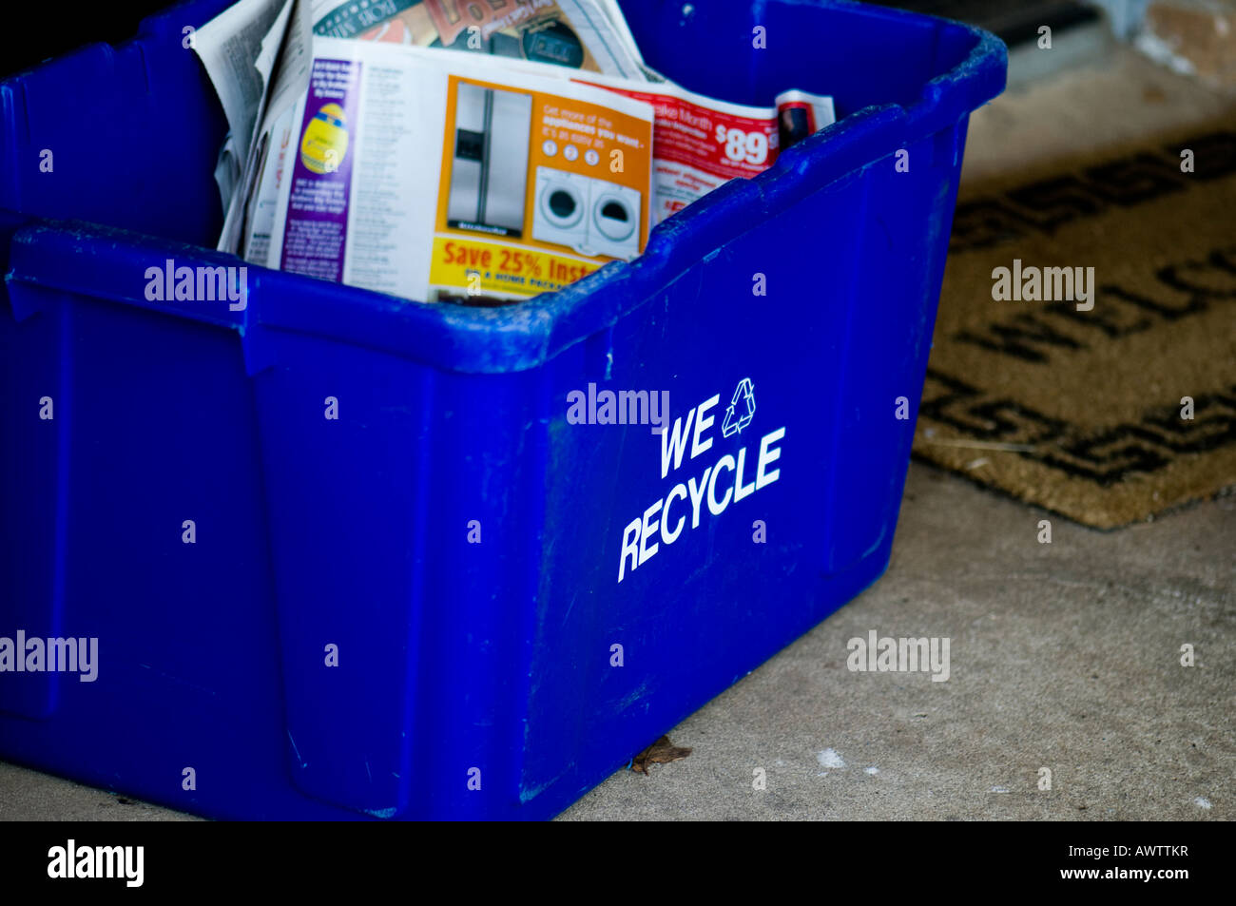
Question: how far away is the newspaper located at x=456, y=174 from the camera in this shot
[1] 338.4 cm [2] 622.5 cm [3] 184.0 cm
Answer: [3] 184.0 cm

